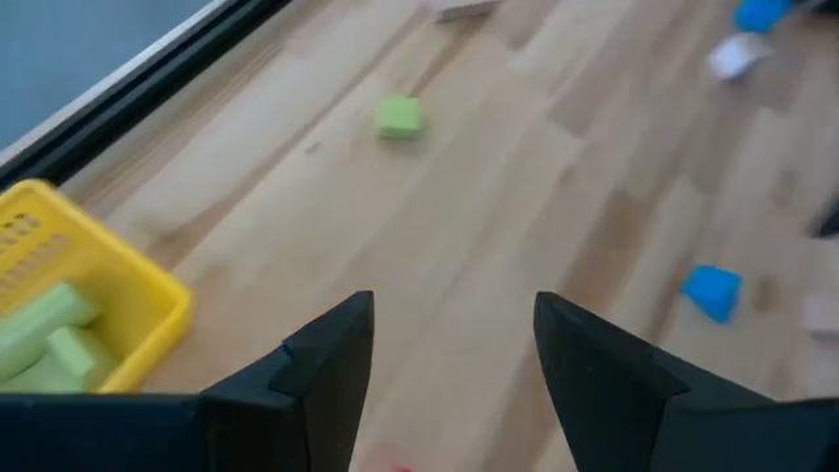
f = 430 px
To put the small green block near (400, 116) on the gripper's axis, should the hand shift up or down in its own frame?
In the tool frame, the vertical direction toward the small green block near (400, 116) is up.
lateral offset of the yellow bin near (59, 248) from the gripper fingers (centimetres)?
It comes to 22.7 cm to the left.
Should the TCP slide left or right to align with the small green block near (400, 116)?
Left, as far as I can tell.
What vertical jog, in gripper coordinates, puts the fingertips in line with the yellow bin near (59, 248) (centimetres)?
The up/down offset of the yellow bin near (59, 248) from the tool axis, in the gripper's own frame, is 3.5 cm down.
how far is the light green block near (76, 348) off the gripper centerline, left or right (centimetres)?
For the light green block near (76, 348): 19.8 cm to the left.
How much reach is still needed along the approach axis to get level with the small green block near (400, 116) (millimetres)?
Around 247 mm to go.
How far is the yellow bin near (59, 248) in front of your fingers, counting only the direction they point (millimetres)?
It's 136 mm.
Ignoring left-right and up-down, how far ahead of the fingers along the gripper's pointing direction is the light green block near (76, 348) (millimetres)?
The light green block near (76, 348) is 96 mm ahead.
